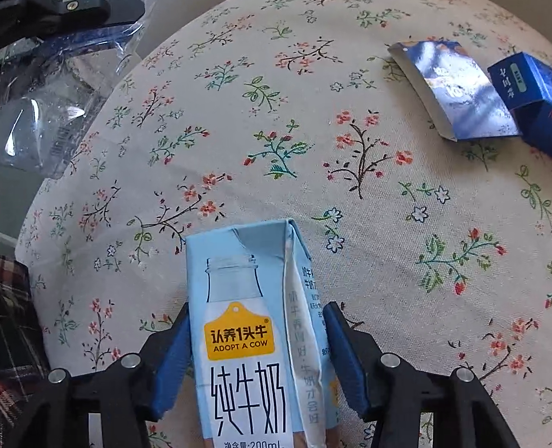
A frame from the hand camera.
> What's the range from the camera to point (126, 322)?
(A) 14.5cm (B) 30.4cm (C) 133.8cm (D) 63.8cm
A
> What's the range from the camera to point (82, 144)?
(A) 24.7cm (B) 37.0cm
A
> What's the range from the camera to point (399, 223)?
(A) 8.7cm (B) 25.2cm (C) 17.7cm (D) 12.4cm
D
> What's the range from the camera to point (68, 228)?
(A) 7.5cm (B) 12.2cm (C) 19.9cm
C
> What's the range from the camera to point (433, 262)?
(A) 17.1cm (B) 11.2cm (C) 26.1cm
B
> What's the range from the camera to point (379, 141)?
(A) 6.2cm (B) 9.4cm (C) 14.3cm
C
